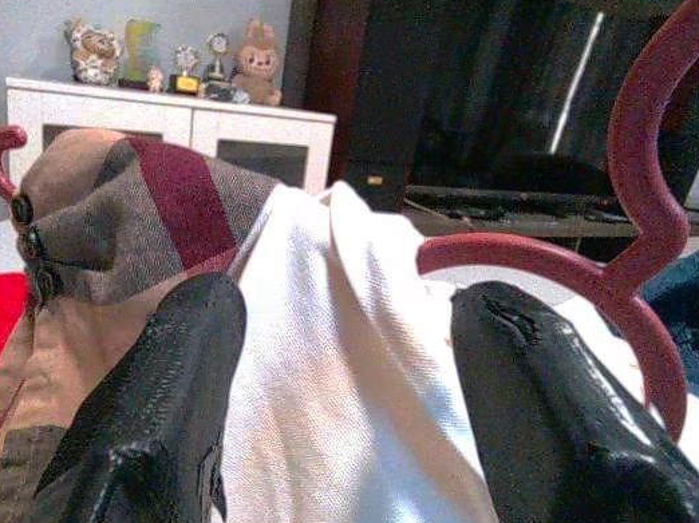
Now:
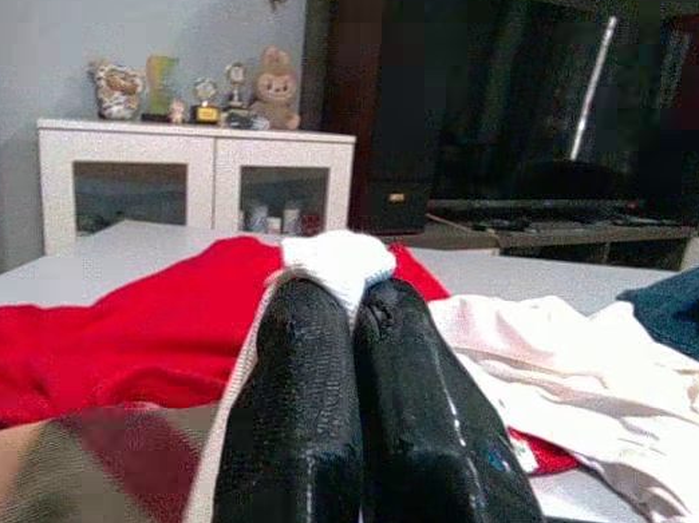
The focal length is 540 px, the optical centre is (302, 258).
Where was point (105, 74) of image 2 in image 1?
[81, 35]
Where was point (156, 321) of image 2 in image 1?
hidden
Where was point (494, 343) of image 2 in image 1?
hidden
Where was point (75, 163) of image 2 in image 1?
[45, 126]
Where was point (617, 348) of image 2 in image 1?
hidden
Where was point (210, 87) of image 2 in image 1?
[191, 56]
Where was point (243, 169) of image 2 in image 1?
[220, 142]
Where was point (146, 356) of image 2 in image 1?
hidden
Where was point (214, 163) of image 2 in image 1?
[191, 135]
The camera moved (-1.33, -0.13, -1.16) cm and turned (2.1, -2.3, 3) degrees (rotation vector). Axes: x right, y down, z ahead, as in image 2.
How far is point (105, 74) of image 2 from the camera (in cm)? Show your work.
Match in image 1: (81, 35)
Lens distortion: small
Corrected for the turn = (81, 35) rotated by (-2.1, 2.3, -3) degrees = (98, 72)
Parallax in x = 98 - 105 = -7 px, too small to triangulate
Estimated depth ≈ 140.3 cm
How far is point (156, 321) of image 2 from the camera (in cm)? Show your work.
Match in image 1: hidden, so can't triangulate
Estimated depth ≈ 53.9 cm
